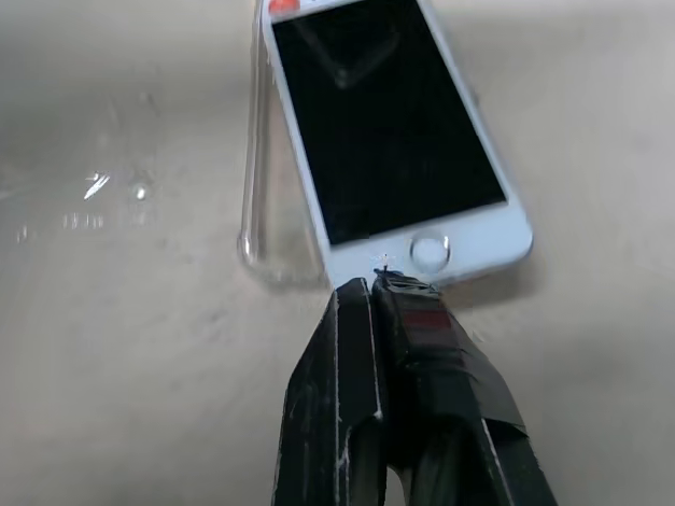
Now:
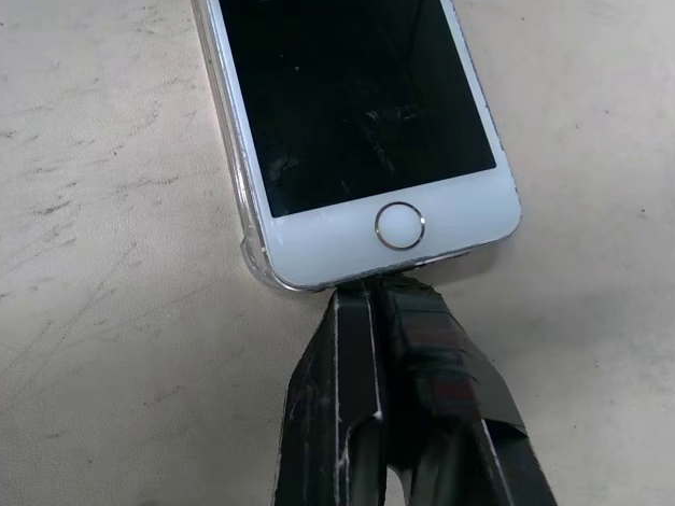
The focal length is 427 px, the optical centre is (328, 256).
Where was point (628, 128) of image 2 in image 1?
out of view
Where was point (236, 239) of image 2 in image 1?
hidden
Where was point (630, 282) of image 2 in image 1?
out of view
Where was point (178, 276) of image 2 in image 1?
hidden
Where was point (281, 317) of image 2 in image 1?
hidden
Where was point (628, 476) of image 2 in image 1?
out of view
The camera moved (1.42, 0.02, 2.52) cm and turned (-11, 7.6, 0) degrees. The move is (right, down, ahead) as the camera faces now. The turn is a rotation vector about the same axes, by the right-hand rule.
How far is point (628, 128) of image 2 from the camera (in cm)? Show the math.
Same point in image 1: out of view, so can't triangulate
Depth by eye: about 12.1 cm
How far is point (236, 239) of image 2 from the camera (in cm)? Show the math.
Same point in image 1: hidden, so can't triangulate
Depth by eye: about 9.9 cm
